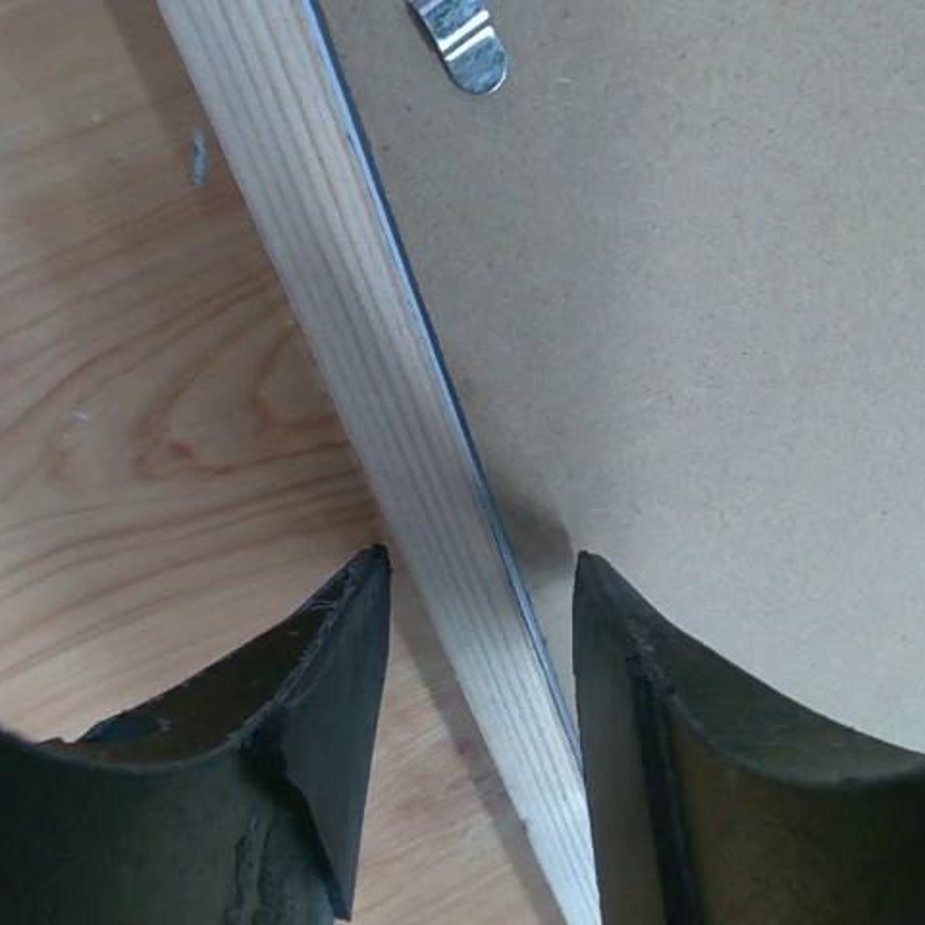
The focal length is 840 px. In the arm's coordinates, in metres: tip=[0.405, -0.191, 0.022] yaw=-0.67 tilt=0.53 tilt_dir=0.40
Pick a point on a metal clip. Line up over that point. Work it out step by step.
Metal clip: at (451, 39)
Going straight down, the gripper lands at: (479, 568)
Offset right in the picture ≈ -0.005 m
Offset up in the picture ≈ 0.084 m
Picture right, in the arm's axes = (cos(yaw), sin(yaw)) = (cos(-0.67), sin(-0.67)) = (0.784, -0.621)
Picture up, in the arm's axes = (-sin(yaw), cos(yaw)) = (0.621, 0.784)
Move = offset right × picture right + offset up × picture up = -0.005 × (0.784, -0.621) + 0.084 × (0.621, 0.784) = (0.048, 0.069) m
New position = tip + move = (0.405, -0.191) + (0.048, 0.069) = (0.453, -0.122) m
Length of the move = √(0.048² + 0.069²) = 0.084 m
Lined up already (within 0.02 m)? 0.084 ≥ 0.02, so no
